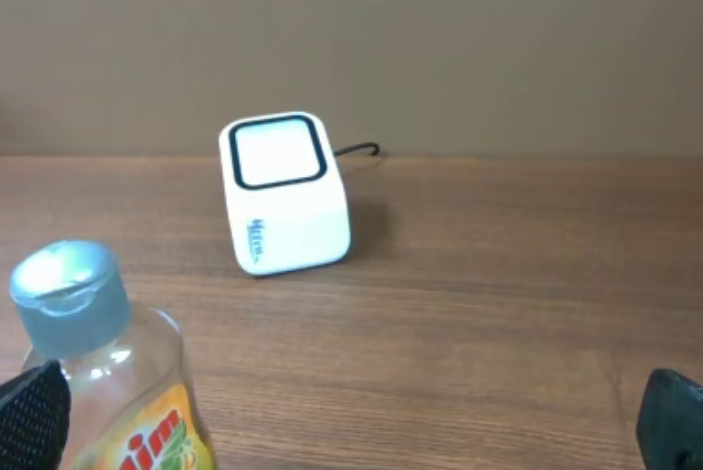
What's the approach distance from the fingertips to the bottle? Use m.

0.063

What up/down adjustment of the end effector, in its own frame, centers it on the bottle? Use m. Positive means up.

-0.091

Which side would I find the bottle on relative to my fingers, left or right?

left

